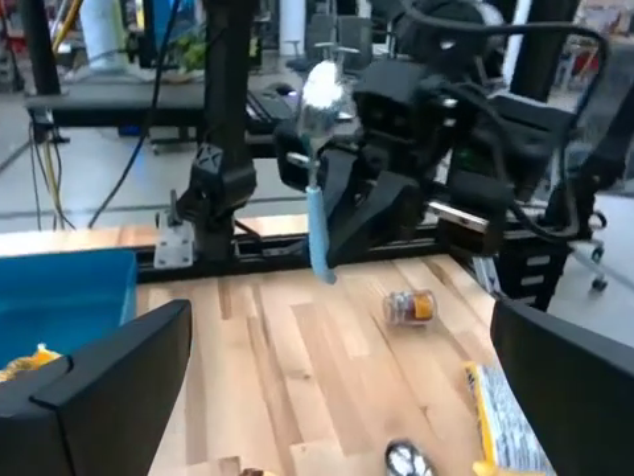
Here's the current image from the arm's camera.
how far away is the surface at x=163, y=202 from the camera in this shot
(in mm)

Somewhere near 2701 mm.

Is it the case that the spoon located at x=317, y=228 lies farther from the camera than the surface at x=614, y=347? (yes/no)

yes

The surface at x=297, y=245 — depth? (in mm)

Its depth is about 631 mm.

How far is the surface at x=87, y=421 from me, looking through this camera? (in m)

0.06 m or so.

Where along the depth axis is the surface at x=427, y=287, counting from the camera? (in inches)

Close to 24 in.

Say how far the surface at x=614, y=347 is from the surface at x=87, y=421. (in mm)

My estimate is 91 mm.

